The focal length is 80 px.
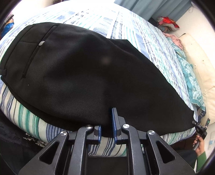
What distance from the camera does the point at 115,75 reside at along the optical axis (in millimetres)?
159

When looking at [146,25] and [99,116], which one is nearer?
[99,116]

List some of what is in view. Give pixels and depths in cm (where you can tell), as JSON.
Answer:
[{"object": "bed", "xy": [134, 27], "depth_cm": 46.8}, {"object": "black pants", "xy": [83, 70]}]

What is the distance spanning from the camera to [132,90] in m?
0.167

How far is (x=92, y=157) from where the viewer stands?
0.119 m

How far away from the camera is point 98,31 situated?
250 millimetres

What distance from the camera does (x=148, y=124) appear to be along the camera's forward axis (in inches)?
6.14

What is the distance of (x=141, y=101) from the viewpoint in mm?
167

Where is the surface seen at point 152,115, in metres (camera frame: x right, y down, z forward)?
(0.110, 0.062, 0.170)

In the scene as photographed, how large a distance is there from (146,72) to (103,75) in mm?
134

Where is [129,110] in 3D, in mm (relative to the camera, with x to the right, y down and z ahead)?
(43, 40, 149)

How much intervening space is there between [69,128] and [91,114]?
0.043 meters

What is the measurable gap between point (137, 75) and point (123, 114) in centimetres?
9.9

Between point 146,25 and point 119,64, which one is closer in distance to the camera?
point 119,64

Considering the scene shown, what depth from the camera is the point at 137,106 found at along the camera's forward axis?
0.160 metres

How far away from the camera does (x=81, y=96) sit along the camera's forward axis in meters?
0.103

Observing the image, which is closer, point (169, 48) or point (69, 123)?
point (69, 123)

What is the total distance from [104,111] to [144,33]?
27.20 inches
